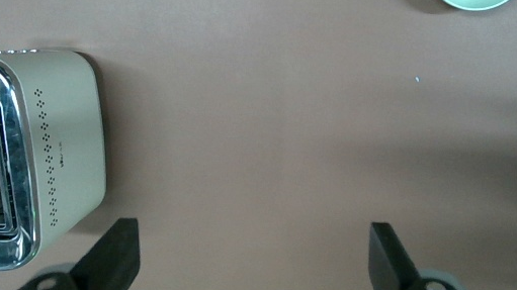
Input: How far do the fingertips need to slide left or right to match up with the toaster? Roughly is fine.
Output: Left by 27 cm.
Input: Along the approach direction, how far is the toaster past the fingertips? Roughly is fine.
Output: 27 cm.
